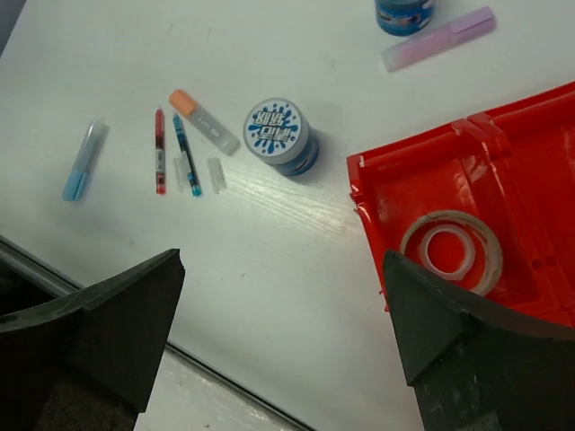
(1) How far do I need to slide sideways to line up with the red pen?
A) right by 6.8 inches
B) left by 6.8 inches
Solution: B
(2) How far is the red compartment tray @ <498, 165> displaced sideways from the gripper fingers?
A) right by 6.5 inches
B) left by 6.5 inches
Solution: A
(3) Please estimate how far the red compartment tray lies ahead of the gripper tips along its pointing axis.
A) 5.0 inches
B) 7.0 inches
Solution: A
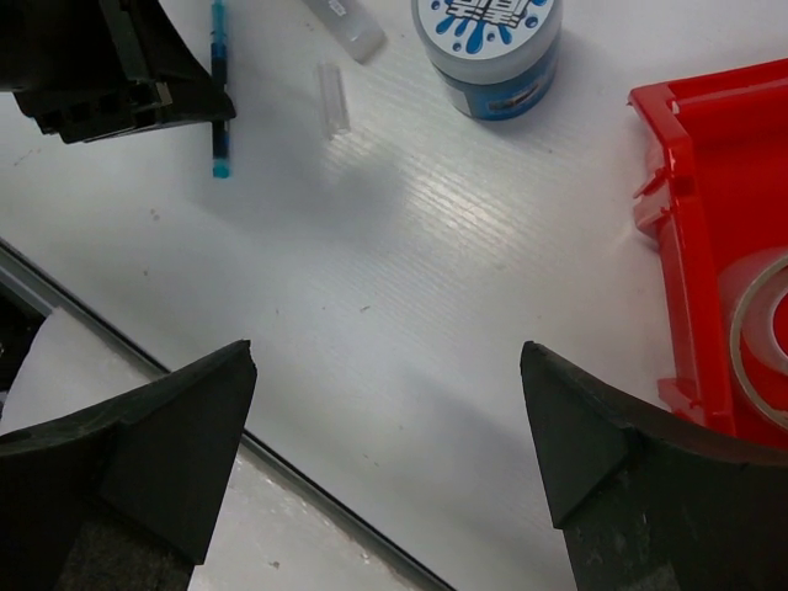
(4) How far do I need to slide sideways to line up with the thin blue pen?
A) right by 4.6 inches
B) left by 4.6 inches
Solution: B
(5) Please estimate how far the thin blue pen lies ahead of the gripper tips along its pointing axis.
A) 2.2 inches
B) 4.4 inches
C) 8.8 inches
Solution: C
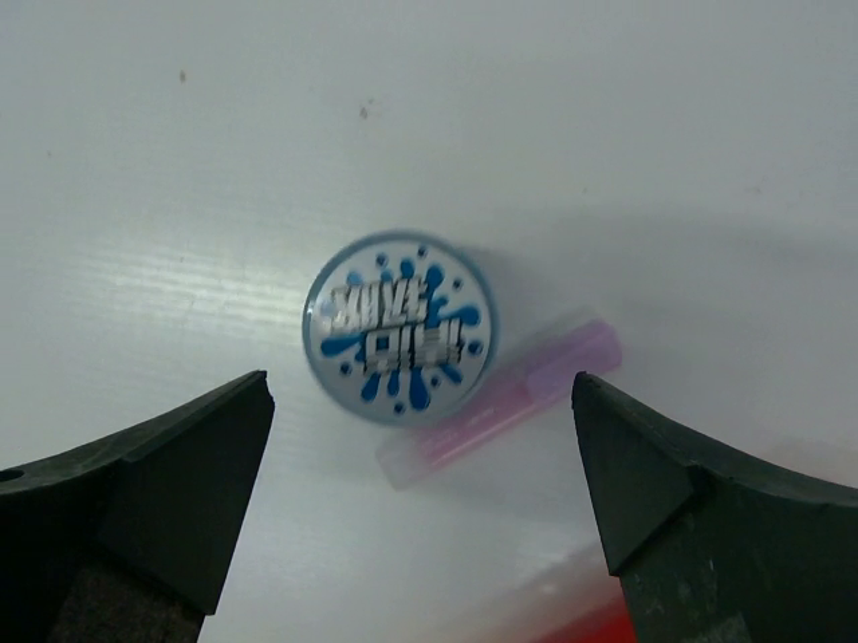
(6) How far do I need to slide sideways to line up with the round blue-white patterned roll, in inches?
Solution: Left by 0.3 inches.
(7) Please estimate how far the round blue-white patterned roll lies ahead of the gripper tips along its pointing axis.
A) 0.6 inches
B) 1.1 inches
C) 1.8 inches
Solution: B
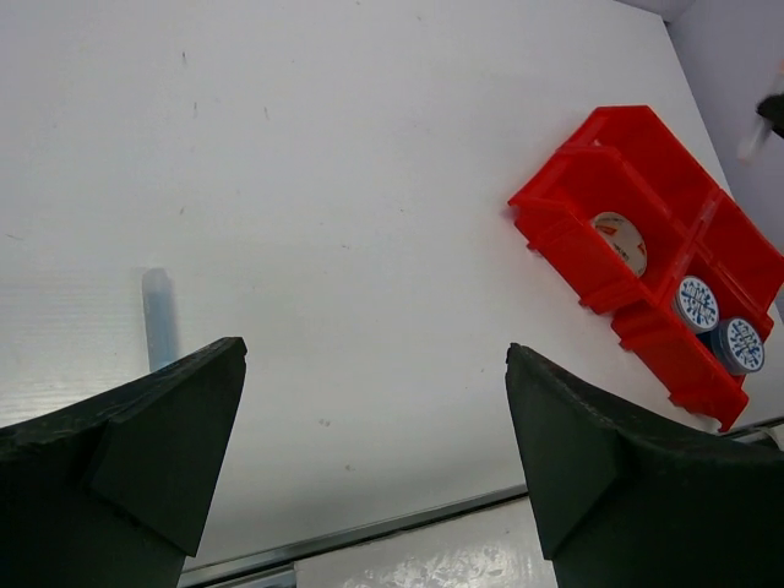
(8) Please estimate how far the metal strip @ <380, 532> lies ahead of the gripper tips along its pointing axis.
A) 3.5 inches
B) 0.7 inches
C) 1.2 inches
D) 2.0 inches
Solution: B
